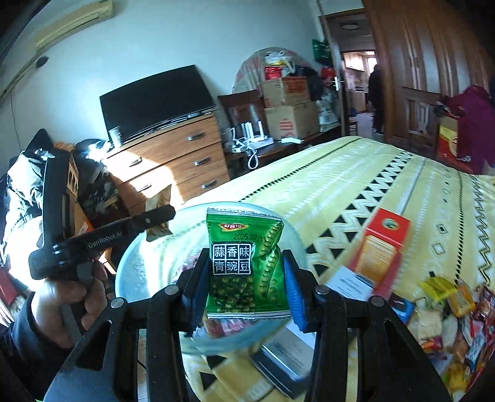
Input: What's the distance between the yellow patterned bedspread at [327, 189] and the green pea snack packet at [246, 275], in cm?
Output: 61.9cm
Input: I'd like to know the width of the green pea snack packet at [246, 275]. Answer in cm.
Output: 4.1cm or so.
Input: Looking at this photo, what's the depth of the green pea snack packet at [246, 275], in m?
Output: About 0.103m.
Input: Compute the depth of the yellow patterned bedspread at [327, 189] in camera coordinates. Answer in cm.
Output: Somewhere near 63.9cm.
